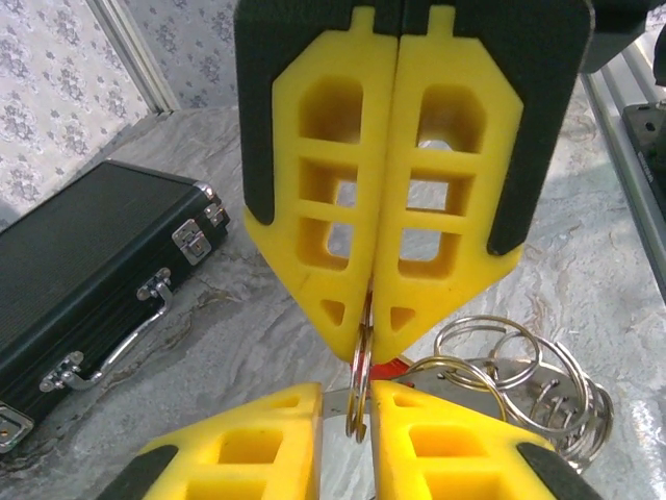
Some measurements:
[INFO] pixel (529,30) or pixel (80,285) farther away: pixel (80,285)
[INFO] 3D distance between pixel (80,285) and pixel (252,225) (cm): 31.4
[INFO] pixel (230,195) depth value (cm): 49.2
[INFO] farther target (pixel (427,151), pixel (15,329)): pixel (15,329)
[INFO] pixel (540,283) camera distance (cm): 30.8
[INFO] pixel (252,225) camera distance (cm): 7.7
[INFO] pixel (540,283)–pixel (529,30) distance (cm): 28.7
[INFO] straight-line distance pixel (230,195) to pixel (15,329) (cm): 25.3
